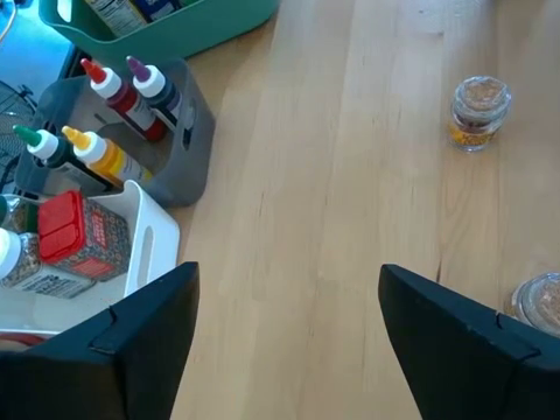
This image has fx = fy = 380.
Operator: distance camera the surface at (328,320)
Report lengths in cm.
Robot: The surface at (328,320) sits about 32.5 centimetres away.
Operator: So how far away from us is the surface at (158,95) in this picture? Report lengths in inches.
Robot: It's about 14.1 inches away.
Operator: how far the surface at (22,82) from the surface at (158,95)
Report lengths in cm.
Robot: Straight line: 222.0 centimetres.
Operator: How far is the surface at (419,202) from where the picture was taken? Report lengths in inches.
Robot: The depth is 13.4 inches.
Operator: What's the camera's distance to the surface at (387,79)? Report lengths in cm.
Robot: Roughly 39.4 centimetres.
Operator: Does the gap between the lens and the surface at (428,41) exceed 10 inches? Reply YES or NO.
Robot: YES
